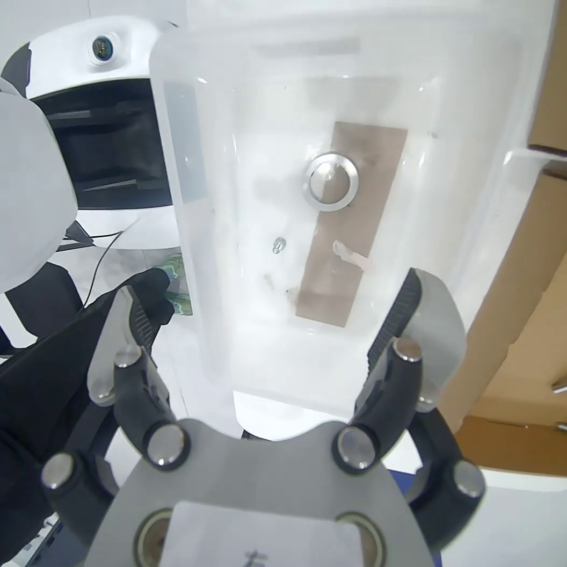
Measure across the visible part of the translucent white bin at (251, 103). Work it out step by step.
Physical size ≈ 26.4 cm
Edge pixels: (179, 231), (492, 199)
Size in the image = √((492 − 179)² + (231 − 199)²) = 315 px
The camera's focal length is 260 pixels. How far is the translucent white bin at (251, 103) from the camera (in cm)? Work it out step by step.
Depth = focal length × physical size / size in the image = 260 × 26.4 / 315 = 21.8 cm
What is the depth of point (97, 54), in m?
0.546
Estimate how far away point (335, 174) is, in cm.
23.6
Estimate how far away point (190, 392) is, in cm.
173.5
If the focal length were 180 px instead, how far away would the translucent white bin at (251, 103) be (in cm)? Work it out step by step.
Depth = focal length × physical size / size in the image = 180 × 26.4 / 315 = 15.1 cm
